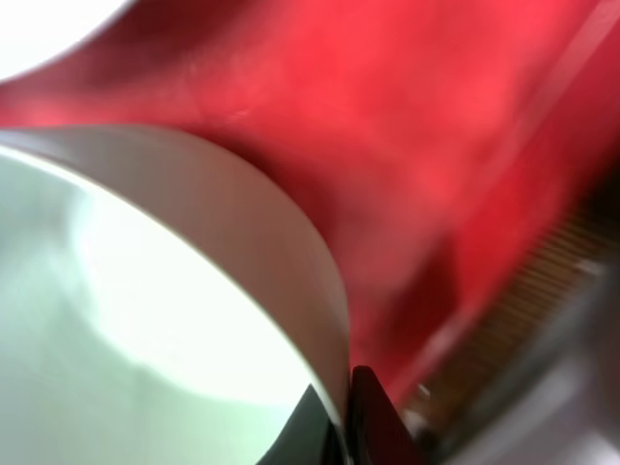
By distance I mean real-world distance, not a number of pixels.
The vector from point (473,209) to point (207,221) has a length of 3 inches.
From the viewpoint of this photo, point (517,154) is 4 inches away.
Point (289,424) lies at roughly 3 inches from the camera.
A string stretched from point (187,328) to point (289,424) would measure 4 inches.
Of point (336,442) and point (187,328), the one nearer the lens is point (336,442).
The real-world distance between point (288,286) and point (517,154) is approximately 3 inches.
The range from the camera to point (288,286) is 3 inches.
